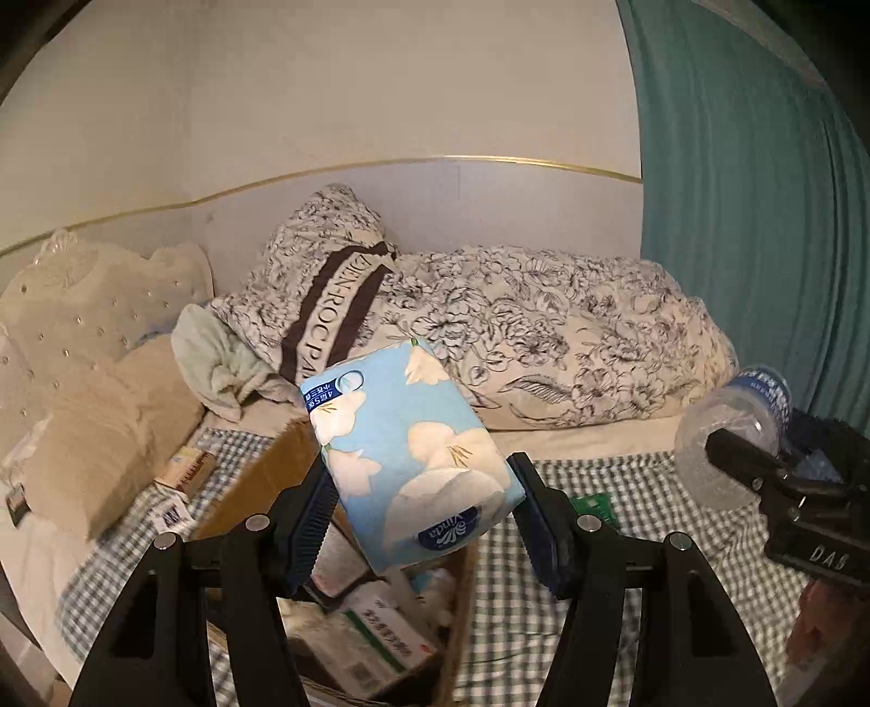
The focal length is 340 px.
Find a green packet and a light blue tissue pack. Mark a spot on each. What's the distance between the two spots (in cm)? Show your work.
Green packet: pixel (596, 504), depth ≈ 39.1 cm
Light blue tissue pack: pixel (421, 475), depth ≈ 9.2 cm
Offset in the image plane ≈ 28.4 cm
Depth offset = 39.1 − 9.2 = 29.9 cm
Distance = √(offset in the image plane² + depth offset²) = √(28.4² + 29.9²) = 41.2 cm
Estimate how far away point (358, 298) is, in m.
0.587
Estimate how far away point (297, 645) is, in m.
0.183
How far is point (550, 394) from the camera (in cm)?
54.9
